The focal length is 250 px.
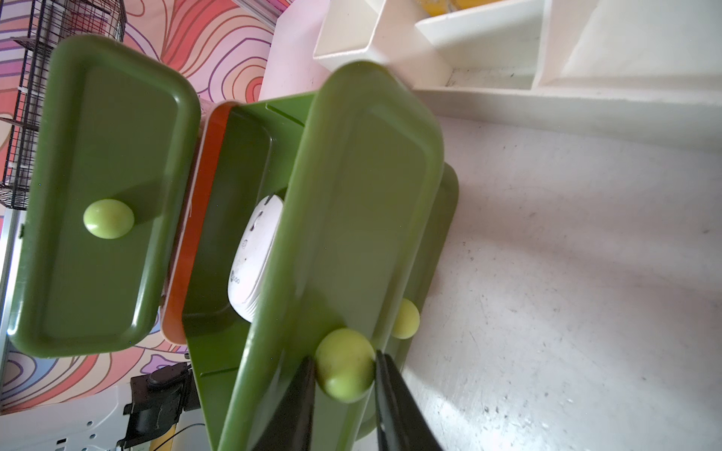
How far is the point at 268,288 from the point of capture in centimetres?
9.8

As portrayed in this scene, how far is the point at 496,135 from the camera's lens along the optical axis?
0.175 metres

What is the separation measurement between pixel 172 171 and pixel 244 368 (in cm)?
16.2

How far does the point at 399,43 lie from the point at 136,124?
188 millimetres

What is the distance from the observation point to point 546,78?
0.124 metres

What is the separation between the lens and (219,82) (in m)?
0.656

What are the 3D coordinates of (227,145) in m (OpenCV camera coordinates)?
(-0.115, -0.070, 0.239)

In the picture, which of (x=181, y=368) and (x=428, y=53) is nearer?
(x=428, y=53)

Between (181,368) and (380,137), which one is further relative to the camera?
(181,368)

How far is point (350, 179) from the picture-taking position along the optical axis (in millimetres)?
98

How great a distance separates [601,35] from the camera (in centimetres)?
11.8

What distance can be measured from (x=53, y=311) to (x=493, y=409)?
301 millimetres

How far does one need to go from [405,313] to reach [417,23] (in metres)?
0.175

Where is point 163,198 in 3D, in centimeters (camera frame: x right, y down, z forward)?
(-14.5, -2.0, 19.7)

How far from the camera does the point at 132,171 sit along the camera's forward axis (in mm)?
183

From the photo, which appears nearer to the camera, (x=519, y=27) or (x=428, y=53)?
(x=519, y=27)

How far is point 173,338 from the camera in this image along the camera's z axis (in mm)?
228

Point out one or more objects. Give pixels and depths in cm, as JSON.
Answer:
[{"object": "white mouse", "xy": [256, 258], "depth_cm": 20.4}]
